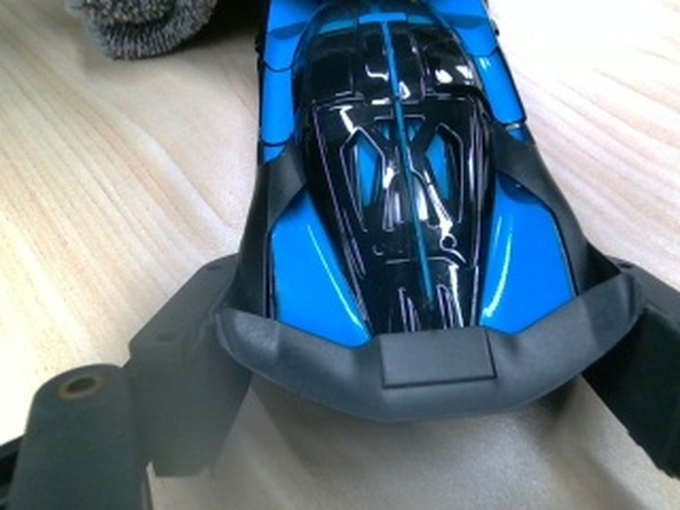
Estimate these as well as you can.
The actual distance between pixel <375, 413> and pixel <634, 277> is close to 4.5 cm.
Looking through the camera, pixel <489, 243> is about 8.4 cm away.
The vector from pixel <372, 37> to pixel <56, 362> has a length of 10.3 cm.
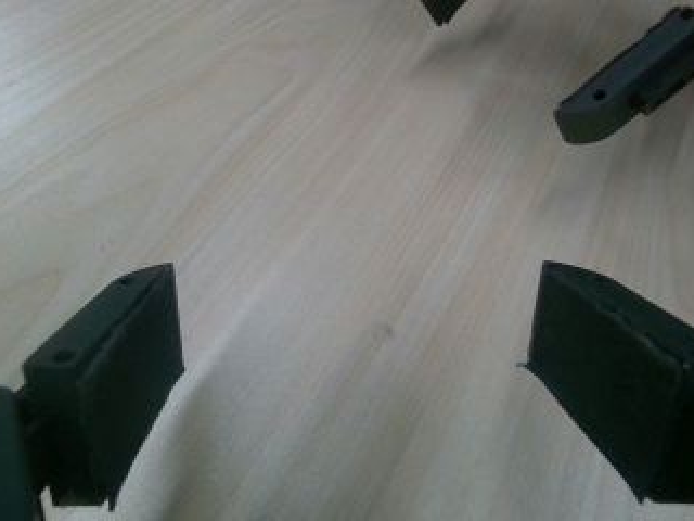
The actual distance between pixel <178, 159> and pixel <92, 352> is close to 10.5 cm.
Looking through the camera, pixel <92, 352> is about 6.5 cm away.
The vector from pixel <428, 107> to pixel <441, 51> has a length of 3.9 cm.
